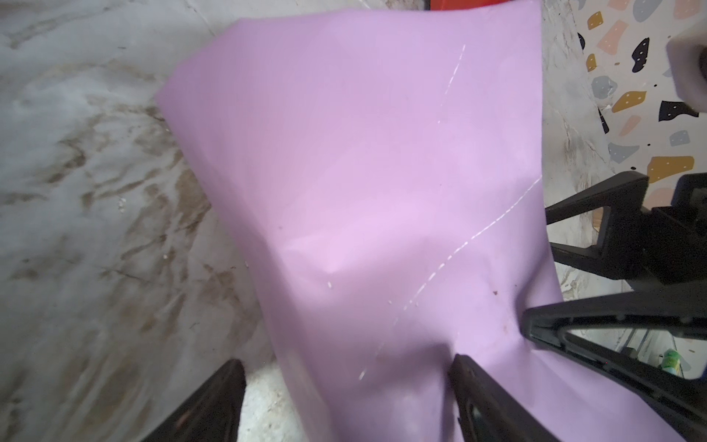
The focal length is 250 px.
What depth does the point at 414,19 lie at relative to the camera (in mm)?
88

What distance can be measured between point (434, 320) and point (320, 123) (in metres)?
0.074

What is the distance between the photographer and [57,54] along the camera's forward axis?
10.8cm

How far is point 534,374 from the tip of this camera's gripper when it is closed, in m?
0.091

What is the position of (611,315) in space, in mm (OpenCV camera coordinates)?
(104, 30, 98)

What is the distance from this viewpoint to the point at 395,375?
0.266 ft

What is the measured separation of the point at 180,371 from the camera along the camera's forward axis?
11.5 cm

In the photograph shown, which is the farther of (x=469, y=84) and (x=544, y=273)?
(x=544, y=273)

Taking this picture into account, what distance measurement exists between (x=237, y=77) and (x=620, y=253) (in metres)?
0.237

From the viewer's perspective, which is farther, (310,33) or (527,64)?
(527,64)

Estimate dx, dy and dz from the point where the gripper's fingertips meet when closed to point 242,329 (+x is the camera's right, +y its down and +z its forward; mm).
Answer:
(-55, -5, 35)

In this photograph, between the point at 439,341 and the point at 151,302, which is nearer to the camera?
the point at 439,341

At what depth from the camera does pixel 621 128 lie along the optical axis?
45.4cm

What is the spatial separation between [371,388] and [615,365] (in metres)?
0.107

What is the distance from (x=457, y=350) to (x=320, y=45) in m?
0.110

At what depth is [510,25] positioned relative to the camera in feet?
0.341

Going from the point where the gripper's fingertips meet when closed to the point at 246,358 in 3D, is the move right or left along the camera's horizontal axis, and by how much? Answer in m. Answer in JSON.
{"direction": "left", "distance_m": 0.052}

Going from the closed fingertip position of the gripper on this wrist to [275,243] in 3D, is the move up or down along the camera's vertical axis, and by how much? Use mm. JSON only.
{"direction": "up", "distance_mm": 48}

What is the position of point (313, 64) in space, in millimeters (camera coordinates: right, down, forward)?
(-11, -47, 73)

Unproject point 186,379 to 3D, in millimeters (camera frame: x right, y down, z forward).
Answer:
(-76, 64, 116)

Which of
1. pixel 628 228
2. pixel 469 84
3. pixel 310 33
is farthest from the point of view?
pixel 628 228

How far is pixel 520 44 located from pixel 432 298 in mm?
108

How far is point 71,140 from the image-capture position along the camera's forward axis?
0.107m

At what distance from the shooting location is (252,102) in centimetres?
6.8

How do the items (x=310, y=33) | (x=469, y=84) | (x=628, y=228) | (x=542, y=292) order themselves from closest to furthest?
1. (x=310, y=33)
2. (x=469, y=84)
3. (x=542, y=292)
4. (x=628, y=228)

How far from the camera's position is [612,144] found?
0.469 m
